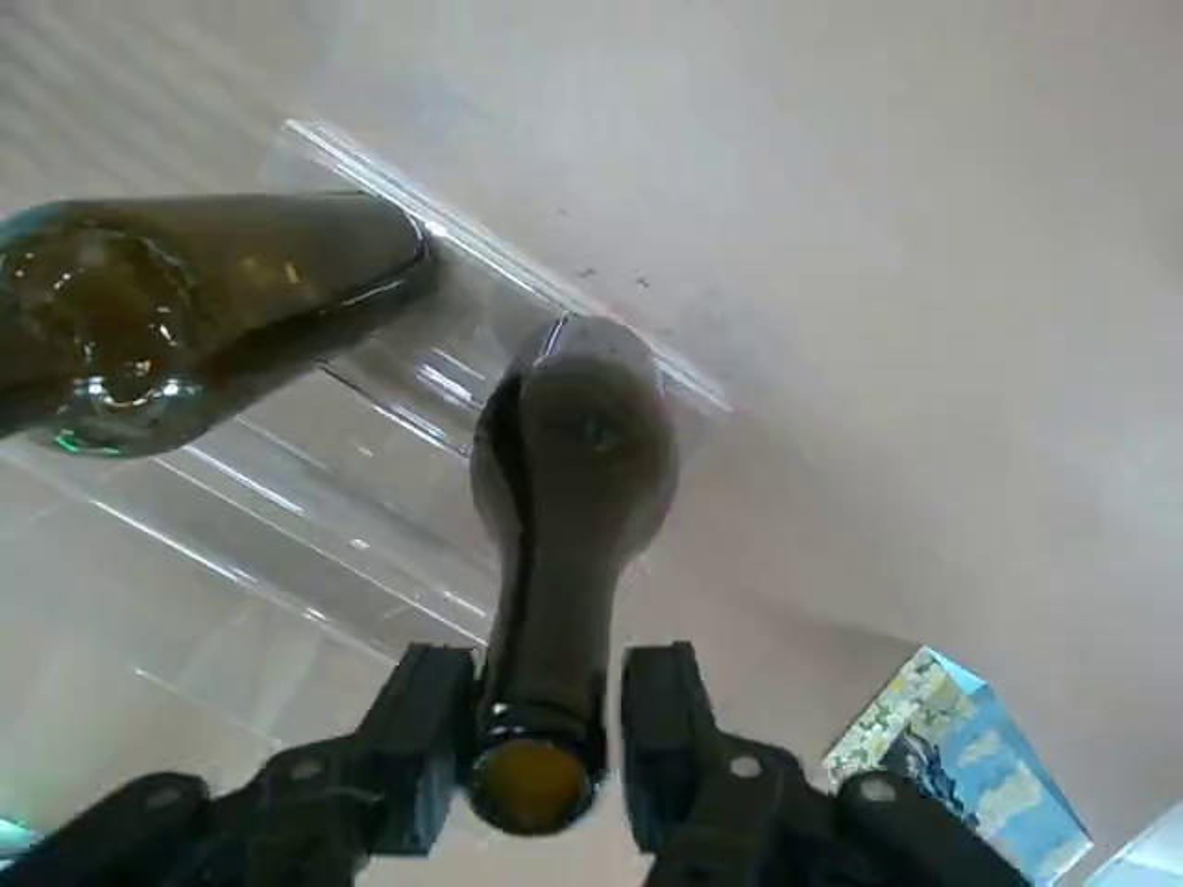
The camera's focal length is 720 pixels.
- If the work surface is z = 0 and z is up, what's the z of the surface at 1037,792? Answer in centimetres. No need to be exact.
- Roughly 12 centimetres
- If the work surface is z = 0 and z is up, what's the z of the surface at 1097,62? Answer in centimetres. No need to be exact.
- Roughly 0 centimetres
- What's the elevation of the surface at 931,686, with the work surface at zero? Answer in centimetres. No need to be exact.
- Roughly 3 centimetres
